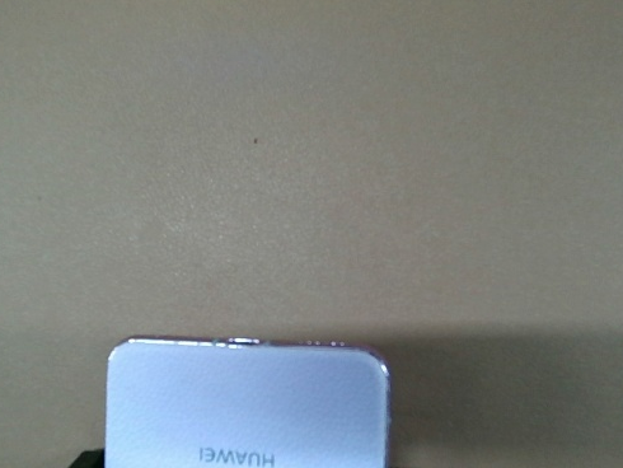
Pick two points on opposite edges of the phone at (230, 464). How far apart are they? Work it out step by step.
Real span ~ 7.3 cm
Endpoints: (106, 463), (387, 467)
Apparent span = sqrt((387 - 106)**2 + (467 - 463)**2) = 281 px
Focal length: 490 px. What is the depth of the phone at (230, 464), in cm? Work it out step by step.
Depth = focal length * real span / apparent span = 490 * 7.3 / 281 = 12.7 cm
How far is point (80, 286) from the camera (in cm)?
15.2
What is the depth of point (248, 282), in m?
0.146
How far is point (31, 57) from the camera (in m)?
0.157
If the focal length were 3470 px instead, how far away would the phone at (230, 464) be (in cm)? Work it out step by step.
Depth = focal length * real span / apparent span = 3470 * 7.3 / 281 = 90.1 cm
